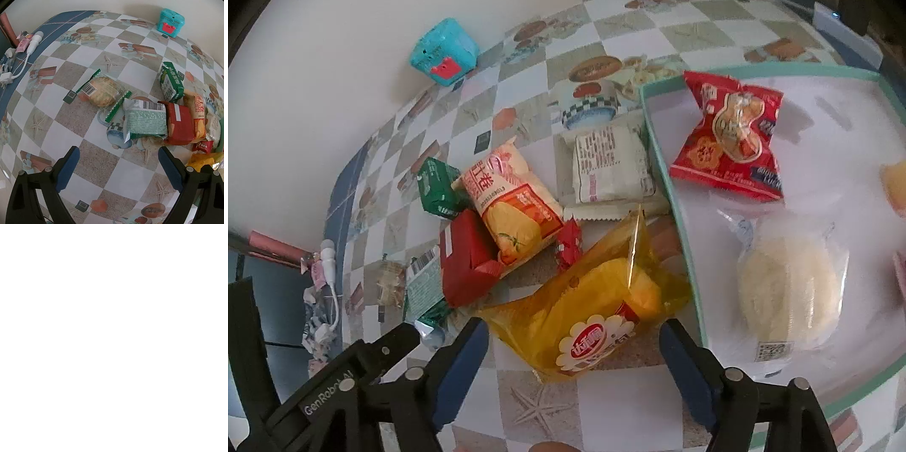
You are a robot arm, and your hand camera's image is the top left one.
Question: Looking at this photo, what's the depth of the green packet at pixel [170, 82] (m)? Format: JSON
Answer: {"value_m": 0.15}

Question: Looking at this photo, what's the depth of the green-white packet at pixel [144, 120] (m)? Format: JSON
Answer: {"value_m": 0.14}

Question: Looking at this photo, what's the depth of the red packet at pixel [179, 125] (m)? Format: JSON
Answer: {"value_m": 0.13}

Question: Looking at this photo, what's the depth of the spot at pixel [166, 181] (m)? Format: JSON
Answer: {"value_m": 0.14}

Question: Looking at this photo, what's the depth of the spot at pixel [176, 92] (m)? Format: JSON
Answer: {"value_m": 0.14}

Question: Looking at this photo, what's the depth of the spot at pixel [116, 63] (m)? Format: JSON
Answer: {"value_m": 0.21}

